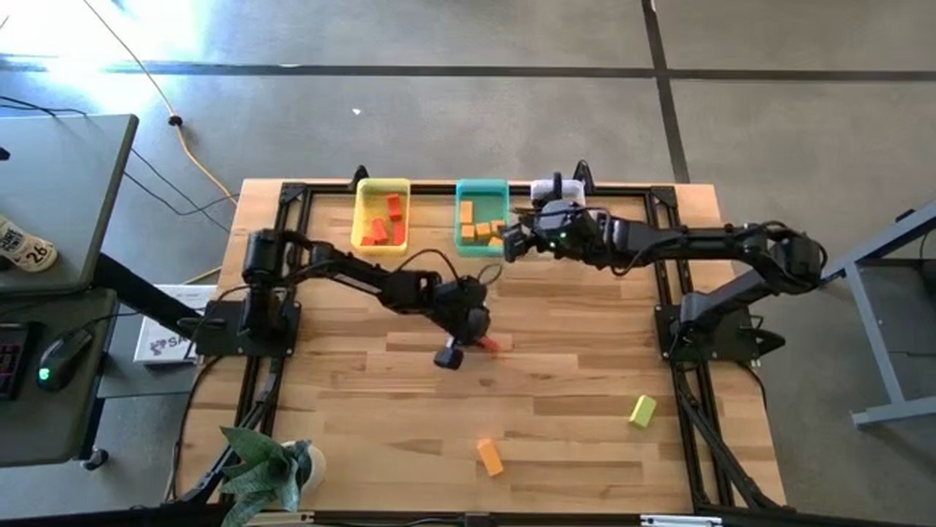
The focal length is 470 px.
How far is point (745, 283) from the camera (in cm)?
78.0
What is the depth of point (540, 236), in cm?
85.2
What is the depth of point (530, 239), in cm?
85.4
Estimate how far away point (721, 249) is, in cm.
68.1
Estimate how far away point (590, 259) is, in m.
0.794
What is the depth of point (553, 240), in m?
0.830
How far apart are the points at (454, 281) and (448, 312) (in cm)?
9.6
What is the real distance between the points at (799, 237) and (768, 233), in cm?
6.0
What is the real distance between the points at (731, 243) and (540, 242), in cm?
30.9
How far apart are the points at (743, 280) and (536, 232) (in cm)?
35.9
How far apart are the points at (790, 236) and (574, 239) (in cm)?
31.9
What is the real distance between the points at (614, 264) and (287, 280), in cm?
51.2
